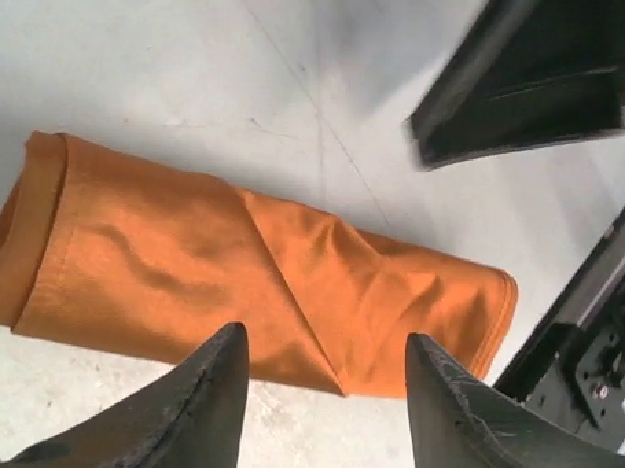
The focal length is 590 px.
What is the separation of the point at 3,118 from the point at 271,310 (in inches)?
4.98

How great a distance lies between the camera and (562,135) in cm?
22.9

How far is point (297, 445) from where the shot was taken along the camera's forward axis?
292 mm

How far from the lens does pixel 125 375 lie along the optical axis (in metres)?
0.246

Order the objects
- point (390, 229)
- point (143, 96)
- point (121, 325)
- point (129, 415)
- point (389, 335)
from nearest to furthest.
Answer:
point (129, 415) < point (121, 325) < point (143, 96) < point (389, 335) < point (390, 229)

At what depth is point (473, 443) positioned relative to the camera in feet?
0.252

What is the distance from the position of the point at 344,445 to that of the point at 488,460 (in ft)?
0.833

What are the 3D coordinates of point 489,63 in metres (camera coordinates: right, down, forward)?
(0.067, -0.064, 0.224)

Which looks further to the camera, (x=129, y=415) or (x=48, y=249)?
(x=48, y=249)

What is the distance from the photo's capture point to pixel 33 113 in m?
0.227

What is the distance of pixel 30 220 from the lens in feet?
0.643

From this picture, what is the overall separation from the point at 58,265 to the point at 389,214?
17.8cm

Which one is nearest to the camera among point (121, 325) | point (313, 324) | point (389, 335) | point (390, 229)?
point (121, 325)

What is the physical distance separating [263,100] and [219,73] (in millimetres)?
24

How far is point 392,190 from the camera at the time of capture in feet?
1.063

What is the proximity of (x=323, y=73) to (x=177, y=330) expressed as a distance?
5.79 inches

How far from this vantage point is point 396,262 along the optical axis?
0.285 metres

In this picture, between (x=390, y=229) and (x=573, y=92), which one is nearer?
(x=573, y=92)

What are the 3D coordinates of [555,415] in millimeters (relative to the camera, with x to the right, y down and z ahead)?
(173, 129, 404)

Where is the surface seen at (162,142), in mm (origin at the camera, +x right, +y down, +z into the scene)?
(-63, -38, 254)

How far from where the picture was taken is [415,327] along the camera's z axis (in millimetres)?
297

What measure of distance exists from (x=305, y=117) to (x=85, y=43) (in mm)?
103

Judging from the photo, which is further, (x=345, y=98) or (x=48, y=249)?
(x=345, y=98)
